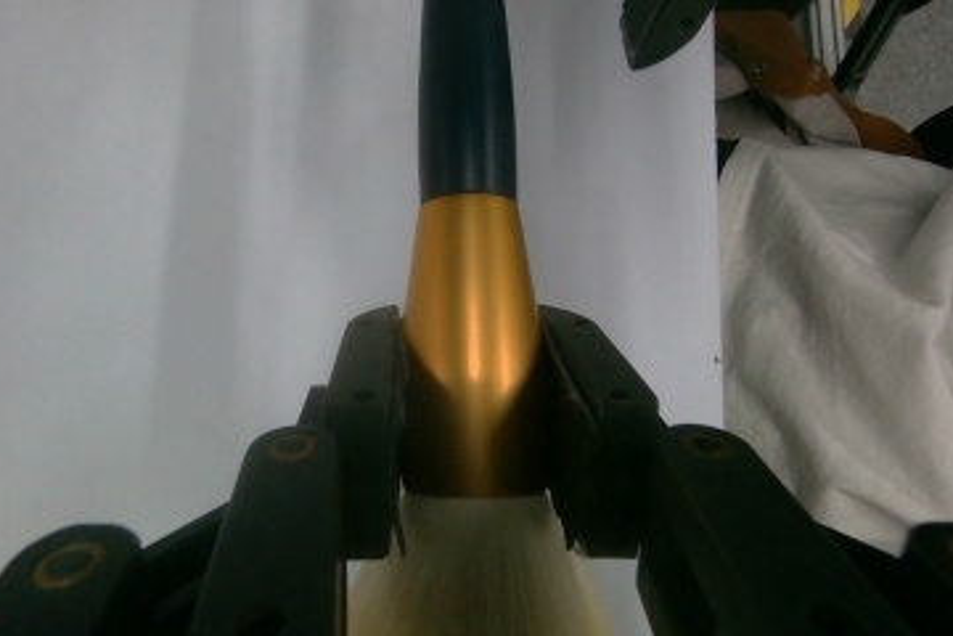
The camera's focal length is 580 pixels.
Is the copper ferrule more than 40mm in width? no
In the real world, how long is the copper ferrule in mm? close to 41mm
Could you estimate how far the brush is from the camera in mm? I'd estimate 71mm.
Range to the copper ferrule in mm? 78mm.
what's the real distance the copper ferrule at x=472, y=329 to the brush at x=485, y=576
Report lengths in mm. Around 31mm, point to point.
